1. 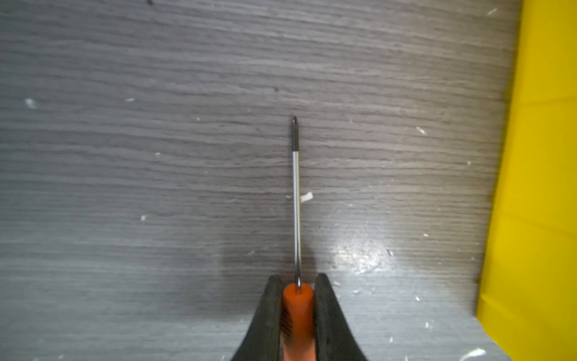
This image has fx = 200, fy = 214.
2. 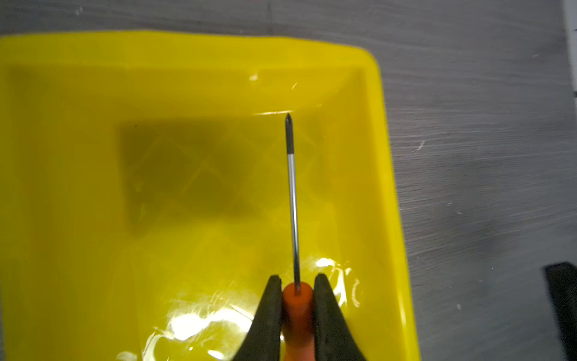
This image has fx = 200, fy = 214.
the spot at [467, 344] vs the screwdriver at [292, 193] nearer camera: The screwdriver at [292, 193].
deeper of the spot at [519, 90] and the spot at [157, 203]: The spot at [519, 90].
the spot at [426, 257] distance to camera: 224 mm.
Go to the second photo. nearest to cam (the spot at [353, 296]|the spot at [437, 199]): The spot at [353, 296].
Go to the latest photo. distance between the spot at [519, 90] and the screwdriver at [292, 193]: 431 mm.
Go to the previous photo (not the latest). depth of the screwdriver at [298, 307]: 74 mm.
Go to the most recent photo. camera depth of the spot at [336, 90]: 147 mm.
